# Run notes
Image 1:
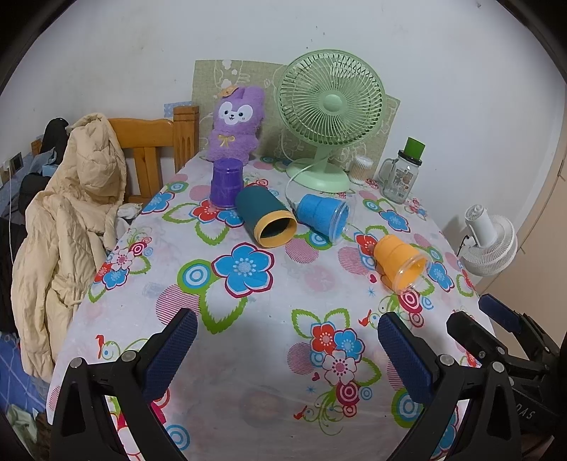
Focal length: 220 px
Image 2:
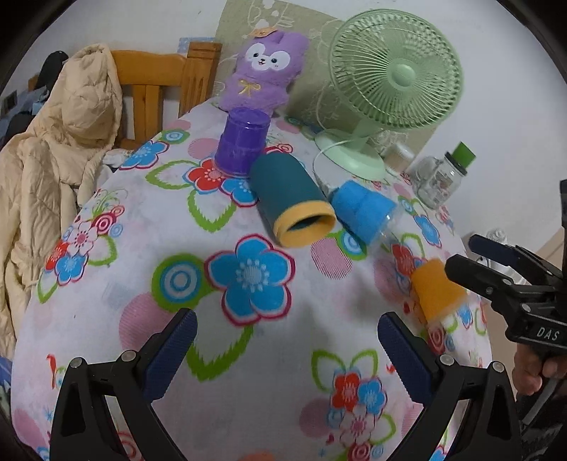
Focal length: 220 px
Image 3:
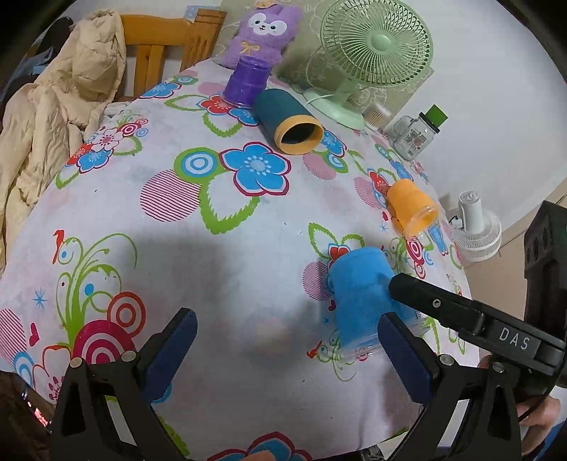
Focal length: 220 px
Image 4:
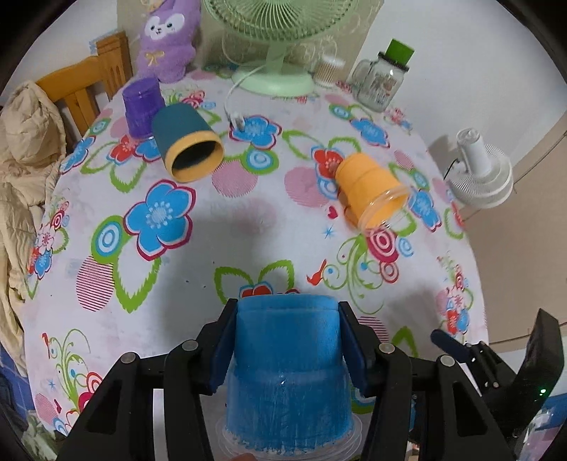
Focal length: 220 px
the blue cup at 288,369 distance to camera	82 millimetres
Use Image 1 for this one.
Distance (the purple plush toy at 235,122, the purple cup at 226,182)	224 millimetres
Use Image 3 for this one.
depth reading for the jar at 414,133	437 millimetres
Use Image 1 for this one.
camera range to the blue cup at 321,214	338 millimetres
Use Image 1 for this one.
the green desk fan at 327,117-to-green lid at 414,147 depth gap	96 millimetres
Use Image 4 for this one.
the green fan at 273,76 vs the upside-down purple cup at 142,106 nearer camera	The upside-down purple cup
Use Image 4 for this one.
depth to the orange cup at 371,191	200 millimetres
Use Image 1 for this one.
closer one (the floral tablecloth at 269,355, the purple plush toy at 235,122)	The floral tablecloth
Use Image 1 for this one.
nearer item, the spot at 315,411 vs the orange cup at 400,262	The spot at 315,411
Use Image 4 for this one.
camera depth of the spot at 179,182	221 millimetres
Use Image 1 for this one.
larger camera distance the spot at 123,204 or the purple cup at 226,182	The spot at 123,204
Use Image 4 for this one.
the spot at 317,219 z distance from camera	238 millimetres
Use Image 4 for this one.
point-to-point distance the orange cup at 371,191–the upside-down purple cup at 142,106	295 millimetres
